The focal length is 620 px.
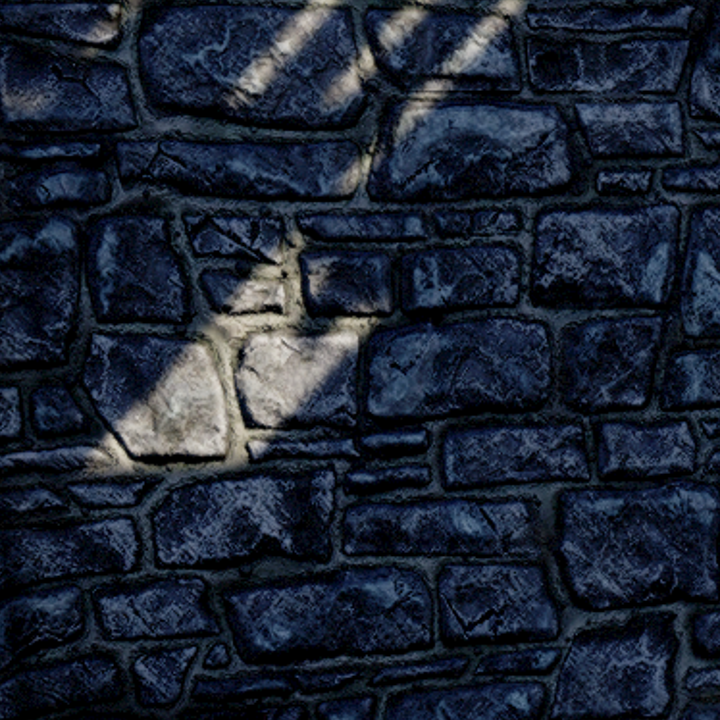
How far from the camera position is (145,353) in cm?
366

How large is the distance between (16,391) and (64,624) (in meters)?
1.44

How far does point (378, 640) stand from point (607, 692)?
161 centimetres

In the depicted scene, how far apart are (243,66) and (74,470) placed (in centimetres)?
250

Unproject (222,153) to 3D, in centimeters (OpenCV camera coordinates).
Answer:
(-76, -114, 361)

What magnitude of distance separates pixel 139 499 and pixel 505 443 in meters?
2.25

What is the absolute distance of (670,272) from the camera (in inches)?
147

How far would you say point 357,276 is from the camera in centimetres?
368

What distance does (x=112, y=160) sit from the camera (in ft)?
11.8

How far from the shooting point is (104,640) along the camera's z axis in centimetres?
375

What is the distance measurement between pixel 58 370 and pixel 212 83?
1834mm

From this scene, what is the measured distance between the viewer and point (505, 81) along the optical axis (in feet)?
12.0

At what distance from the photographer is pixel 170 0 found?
3556mm

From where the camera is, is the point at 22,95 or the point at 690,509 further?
the point at 690,509

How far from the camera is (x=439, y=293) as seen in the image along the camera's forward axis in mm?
3700

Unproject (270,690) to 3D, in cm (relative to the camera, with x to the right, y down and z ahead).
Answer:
(-57, 213, 381)

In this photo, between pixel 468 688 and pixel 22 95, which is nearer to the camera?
pixel 22 95

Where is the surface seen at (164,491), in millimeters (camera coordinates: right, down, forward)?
(-1170, 806, 3708)

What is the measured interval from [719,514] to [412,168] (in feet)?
9.63

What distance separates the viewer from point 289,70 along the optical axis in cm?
360
